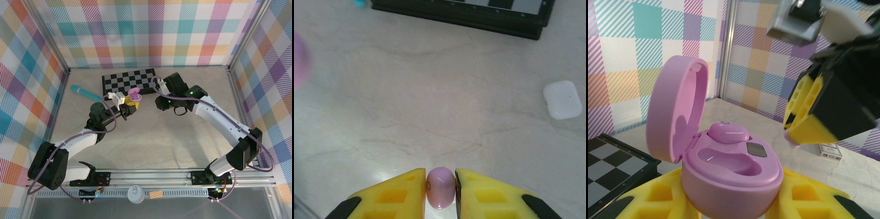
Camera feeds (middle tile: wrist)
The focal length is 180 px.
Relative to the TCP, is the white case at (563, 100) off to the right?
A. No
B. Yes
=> B
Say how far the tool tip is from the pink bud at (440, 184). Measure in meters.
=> 0.008 meters
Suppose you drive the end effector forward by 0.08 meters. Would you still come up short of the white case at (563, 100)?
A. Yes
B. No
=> A
